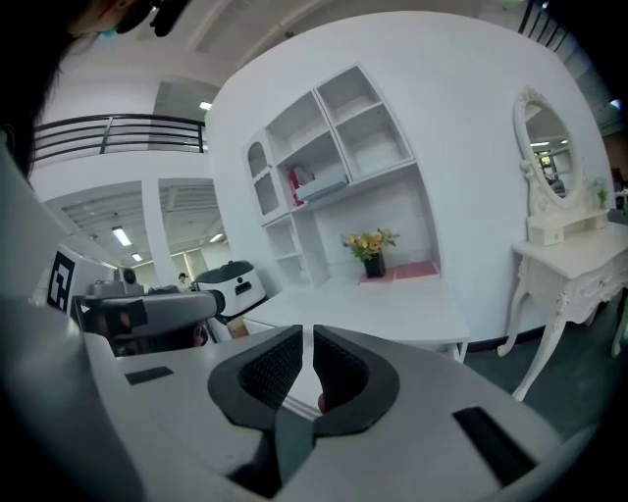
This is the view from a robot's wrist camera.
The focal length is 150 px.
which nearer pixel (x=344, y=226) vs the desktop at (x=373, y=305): desktop at (x=373, y=305)
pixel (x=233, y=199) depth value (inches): 60.3
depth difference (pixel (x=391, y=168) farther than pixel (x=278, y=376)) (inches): 18.4
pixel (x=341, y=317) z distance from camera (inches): 21.4
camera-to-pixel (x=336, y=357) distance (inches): 3.1
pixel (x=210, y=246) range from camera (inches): 196.5
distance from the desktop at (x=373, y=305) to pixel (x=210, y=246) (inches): 239.5
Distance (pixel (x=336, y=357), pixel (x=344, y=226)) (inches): 36.5
